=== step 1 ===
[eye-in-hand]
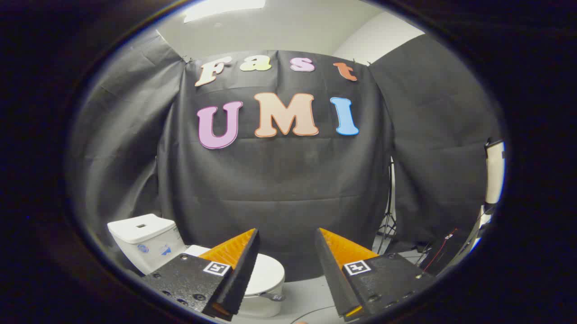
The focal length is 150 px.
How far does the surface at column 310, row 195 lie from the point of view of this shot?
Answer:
29.7 inches
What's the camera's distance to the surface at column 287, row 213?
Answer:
28.5 inches
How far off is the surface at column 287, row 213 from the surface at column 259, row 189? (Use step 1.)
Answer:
8.0 inches
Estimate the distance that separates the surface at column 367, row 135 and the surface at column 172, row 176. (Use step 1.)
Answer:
49.5 inches
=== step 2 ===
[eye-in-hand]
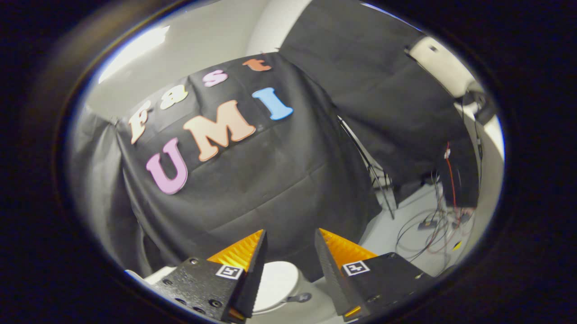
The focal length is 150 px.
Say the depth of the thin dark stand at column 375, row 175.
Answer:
37.2 inches
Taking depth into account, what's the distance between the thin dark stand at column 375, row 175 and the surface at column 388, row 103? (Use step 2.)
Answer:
23.9 inches
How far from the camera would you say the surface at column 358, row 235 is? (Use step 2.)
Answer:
29.2 inches
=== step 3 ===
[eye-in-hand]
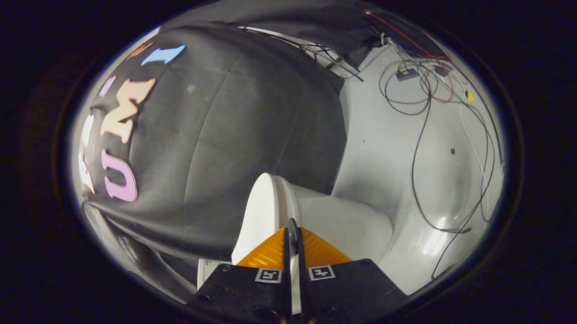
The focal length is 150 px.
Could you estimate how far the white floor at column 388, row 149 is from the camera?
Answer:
15.5 inches
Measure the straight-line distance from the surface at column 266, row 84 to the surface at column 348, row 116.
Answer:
16.9 inches
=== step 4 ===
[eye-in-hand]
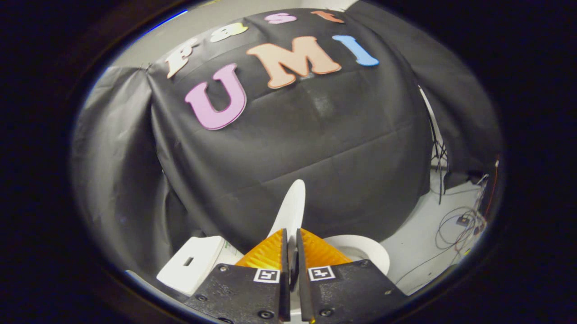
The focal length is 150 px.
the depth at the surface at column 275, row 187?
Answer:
23.6 inches
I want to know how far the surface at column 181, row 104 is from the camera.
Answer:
22.1 inches
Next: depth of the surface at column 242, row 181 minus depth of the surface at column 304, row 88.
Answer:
3.2 inches
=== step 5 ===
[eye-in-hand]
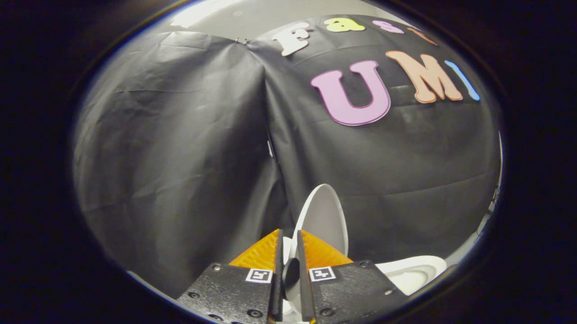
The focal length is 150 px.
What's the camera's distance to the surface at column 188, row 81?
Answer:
16.4 inches
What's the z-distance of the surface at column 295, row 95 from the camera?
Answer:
26.1 inches
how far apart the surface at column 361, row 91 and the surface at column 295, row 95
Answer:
13.2 inches
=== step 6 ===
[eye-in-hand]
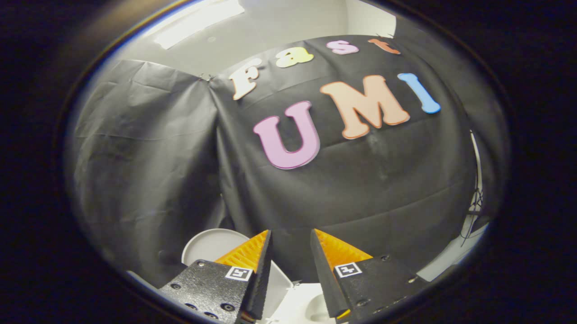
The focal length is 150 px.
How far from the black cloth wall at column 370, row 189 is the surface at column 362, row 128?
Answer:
11.4 inches
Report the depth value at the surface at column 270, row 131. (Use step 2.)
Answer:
31.8 inches
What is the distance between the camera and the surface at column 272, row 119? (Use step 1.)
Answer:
31.5 inches
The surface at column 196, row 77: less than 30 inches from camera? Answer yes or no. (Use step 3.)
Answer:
yes
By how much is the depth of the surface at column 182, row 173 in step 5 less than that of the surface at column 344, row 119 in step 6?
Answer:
10.1 inches
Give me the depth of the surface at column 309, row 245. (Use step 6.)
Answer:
22.8 inches
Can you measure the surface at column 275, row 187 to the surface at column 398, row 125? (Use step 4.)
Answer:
26.2 inches
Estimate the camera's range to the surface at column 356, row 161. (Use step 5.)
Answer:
21.2 inches
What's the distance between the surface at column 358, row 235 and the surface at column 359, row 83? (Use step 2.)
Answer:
46.0 inches
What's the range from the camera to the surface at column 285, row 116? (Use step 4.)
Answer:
21.6 inches
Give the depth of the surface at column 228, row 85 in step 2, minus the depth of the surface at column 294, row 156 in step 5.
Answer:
9.5 inches
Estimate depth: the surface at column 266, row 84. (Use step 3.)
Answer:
19.2 inches
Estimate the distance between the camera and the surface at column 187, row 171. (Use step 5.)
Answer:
13.1 inches
